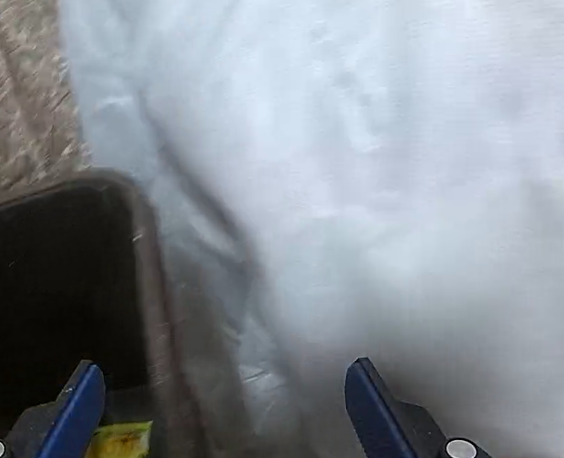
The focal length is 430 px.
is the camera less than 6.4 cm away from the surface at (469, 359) No.
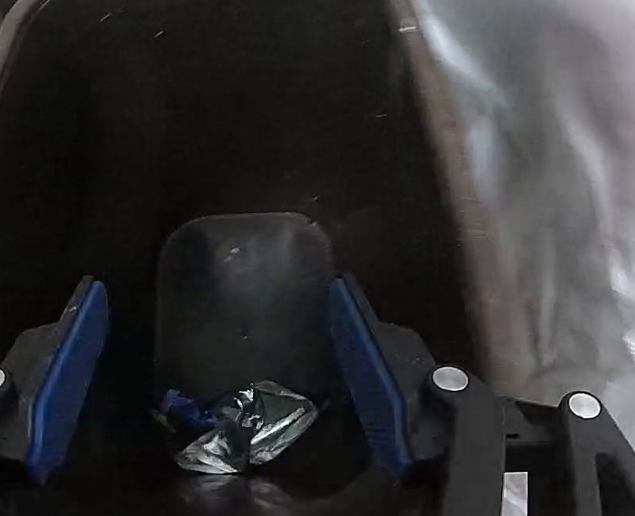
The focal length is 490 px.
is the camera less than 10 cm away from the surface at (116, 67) No.
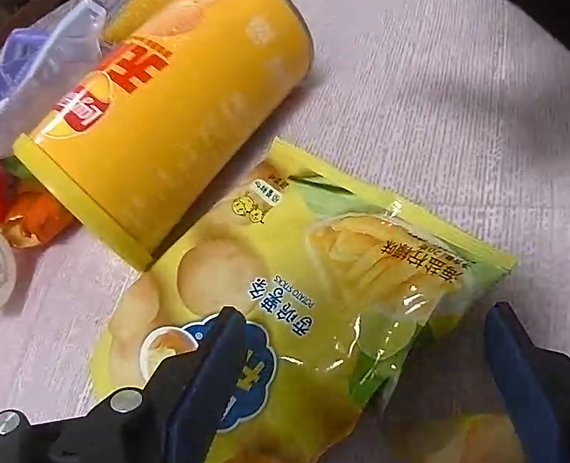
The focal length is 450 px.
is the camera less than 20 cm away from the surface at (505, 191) Yes.
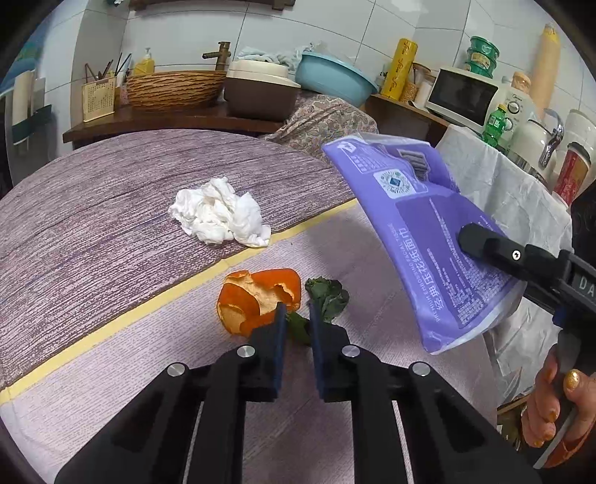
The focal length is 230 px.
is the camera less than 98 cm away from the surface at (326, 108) Yes.
